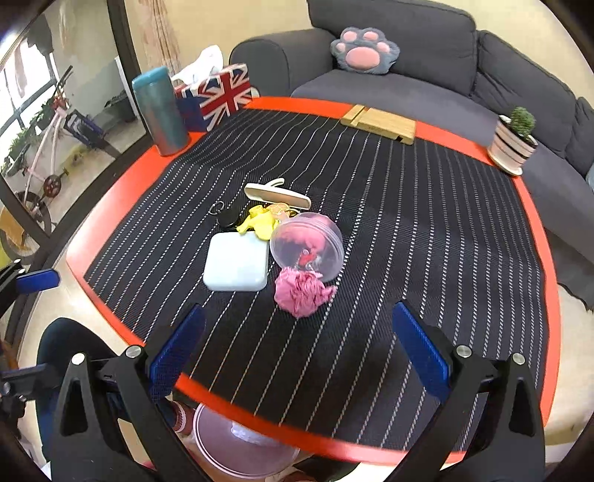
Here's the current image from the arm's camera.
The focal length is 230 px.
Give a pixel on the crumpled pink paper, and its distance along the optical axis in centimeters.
(302, 291), 15.7cm
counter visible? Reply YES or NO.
YES
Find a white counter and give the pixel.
I can't spot any white counter.
